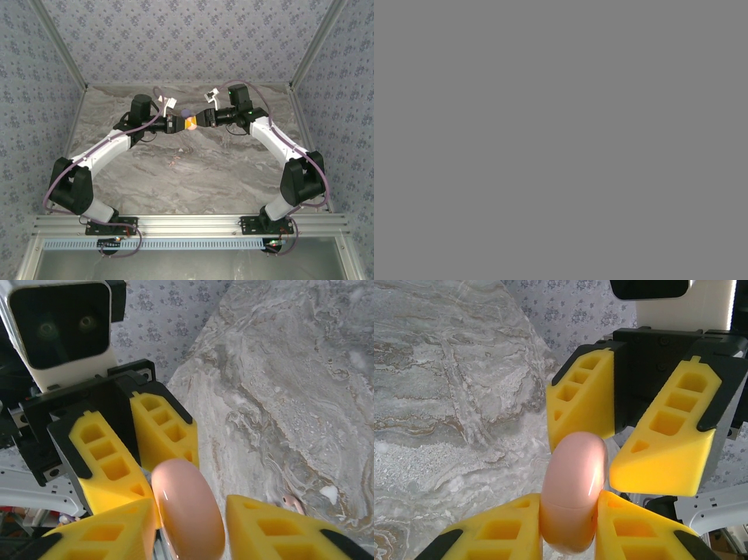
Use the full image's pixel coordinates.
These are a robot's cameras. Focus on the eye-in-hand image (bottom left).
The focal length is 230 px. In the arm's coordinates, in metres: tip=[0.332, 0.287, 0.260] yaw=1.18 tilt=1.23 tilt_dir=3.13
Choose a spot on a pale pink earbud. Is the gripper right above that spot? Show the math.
Pale pink earbud: pixel (291, 501)
Spot straight below the gripper: (190, 506)
Gap right in the image ≈ -0.059 m, ignoring height (the point only appears right of the landing spot because of the viewpoint)
Gap up in the image ≈ 0.059 m
Image right, in the arm's axes = (cos(yaw), sin(yaw)) = (cos(1.18), sin(1.18)) = (0.381, 0.925)
Image up, in the arm's axes = (-sin(yaw), cos(yaw)) = (-0.925, 0.381)
Move = gap right * image right + gap up * image up = -0.059 * (0.381, 0.925) + 0.059 * (-0.925, 0.381) = (-0.077, -0.032) m
Target = tip + move = (0.332, 0.287) + (-0.077, -0.032) = (0.255, 0.255) m
Distance to move = sqrt((-0.077)^2 + (-0.032)^2) = 0.083 m
Lined up (within 0.02 m)? 0.083 >= 0.02, so no
